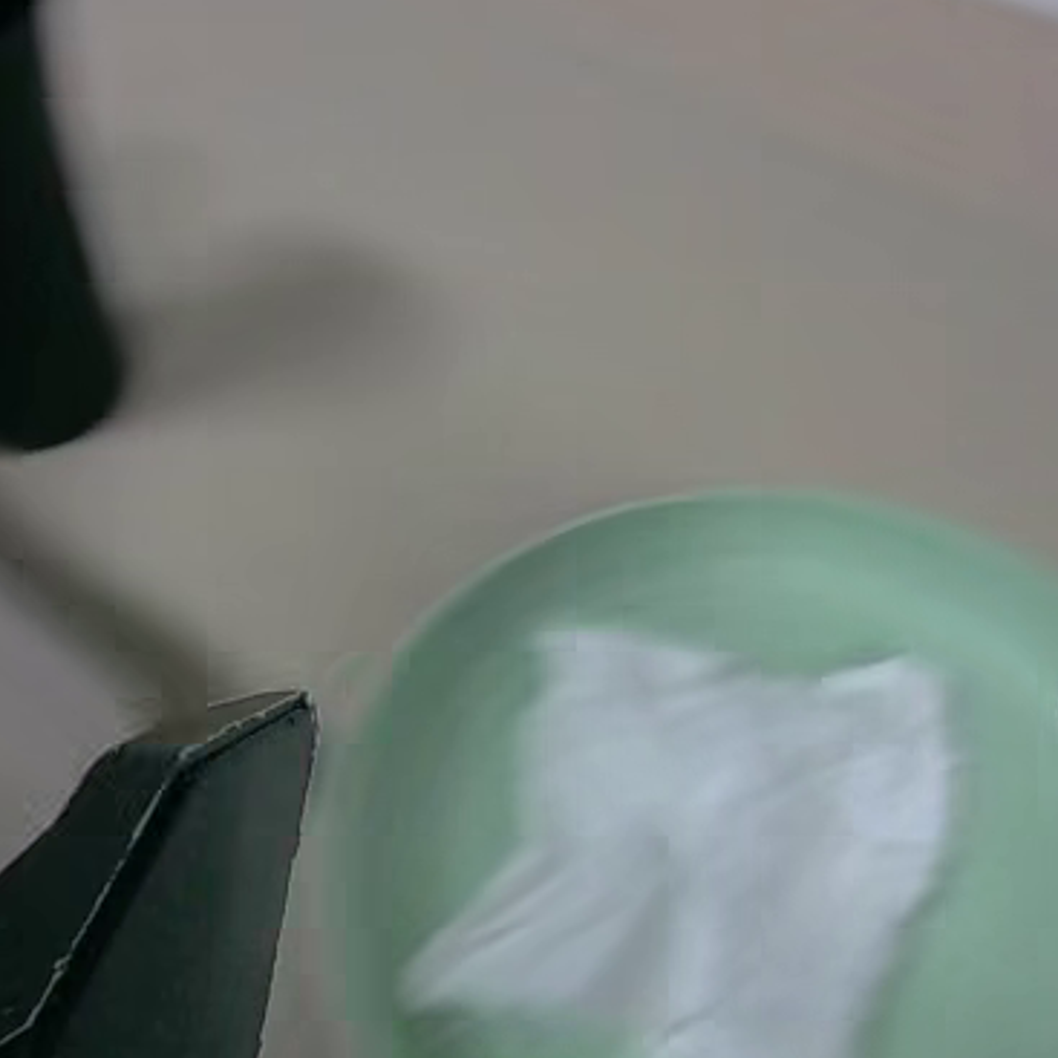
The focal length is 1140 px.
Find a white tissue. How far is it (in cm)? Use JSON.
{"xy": [733, 828], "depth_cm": 24.9}
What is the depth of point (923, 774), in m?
0.261
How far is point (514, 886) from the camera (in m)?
0.244
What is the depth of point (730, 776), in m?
0.256
